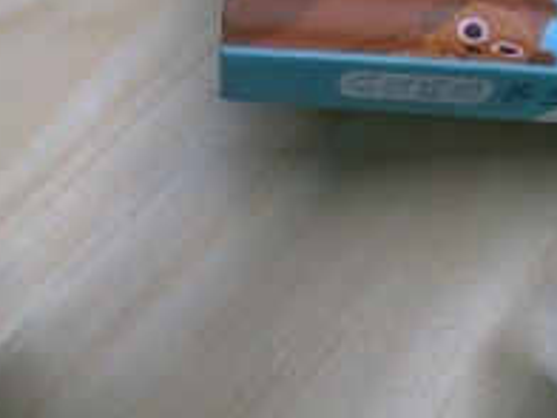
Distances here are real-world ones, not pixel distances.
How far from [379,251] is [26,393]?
6.2 centimetres

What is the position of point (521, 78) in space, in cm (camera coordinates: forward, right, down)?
(8.4, 3.1, -1.7)

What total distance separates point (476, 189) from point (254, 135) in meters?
0.042

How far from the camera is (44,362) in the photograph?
0.093 metres

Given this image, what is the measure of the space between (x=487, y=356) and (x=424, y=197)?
1.18 inches

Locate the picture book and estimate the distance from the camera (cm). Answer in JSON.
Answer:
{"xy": [521, 92], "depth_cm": 8.6}

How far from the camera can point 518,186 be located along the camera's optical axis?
11.8 cm

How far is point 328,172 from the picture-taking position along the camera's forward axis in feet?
0.380

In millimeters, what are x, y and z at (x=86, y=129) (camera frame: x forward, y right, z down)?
(115, -37, -15)

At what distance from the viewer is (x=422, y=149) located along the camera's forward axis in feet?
0.394

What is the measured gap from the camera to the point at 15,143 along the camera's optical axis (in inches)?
4.43

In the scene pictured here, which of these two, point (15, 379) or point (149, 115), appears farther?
point (149, 115)

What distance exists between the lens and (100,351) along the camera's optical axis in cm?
9.5

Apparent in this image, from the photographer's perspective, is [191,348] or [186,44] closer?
[191,348]

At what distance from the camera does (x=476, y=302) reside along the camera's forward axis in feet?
0.346

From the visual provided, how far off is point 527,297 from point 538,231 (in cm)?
1.3

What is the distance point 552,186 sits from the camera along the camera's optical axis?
4.66 inches
